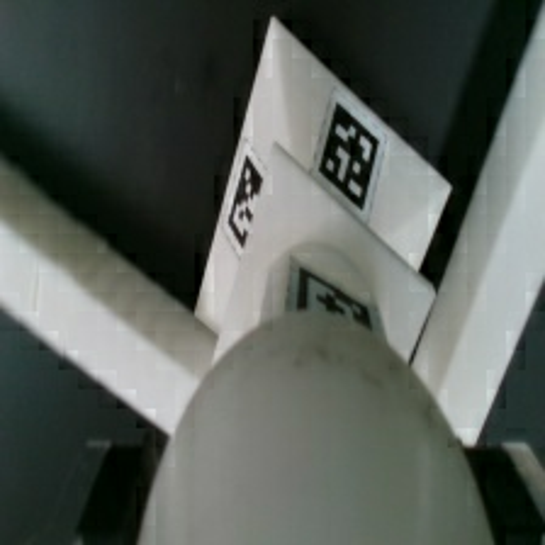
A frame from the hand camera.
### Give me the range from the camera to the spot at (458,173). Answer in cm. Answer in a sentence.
I'd say 17.5 cm.

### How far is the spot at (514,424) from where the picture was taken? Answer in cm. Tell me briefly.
Roughly 19.5 cm from the viewpoint.

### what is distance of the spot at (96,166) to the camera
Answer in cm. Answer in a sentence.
It's roughly 19.1 cm from the lens.

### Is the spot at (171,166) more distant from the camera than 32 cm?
no

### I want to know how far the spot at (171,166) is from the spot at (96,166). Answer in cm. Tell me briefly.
Best guess: 3.8 cm.

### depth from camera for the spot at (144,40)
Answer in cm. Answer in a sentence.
I'd say 17.7 cm.

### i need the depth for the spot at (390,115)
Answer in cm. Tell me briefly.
17.3 cm, roughly.

